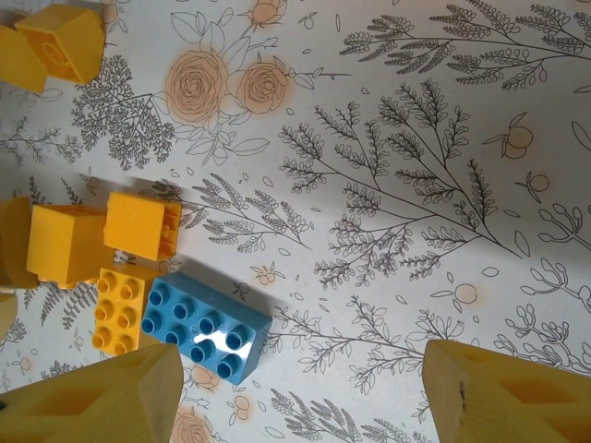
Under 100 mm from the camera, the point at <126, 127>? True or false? false
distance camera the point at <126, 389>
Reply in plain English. The point at <126, 389> appears at a camera distance of 68 mm.
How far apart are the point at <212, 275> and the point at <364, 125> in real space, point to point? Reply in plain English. A straight line from the point at <212, 275> to the point at <364, 125> would be 112 mm long.
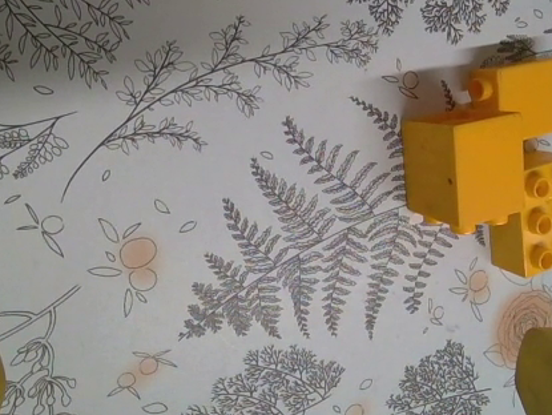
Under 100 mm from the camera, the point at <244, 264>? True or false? false
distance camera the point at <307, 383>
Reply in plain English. The point at <307, 383> appears at a camera distance of 221 mm.
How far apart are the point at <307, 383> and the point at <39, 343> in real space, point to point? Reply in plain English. A straight line from the point at <307, 383> to the point at <39, 343> would be 107 mm long.
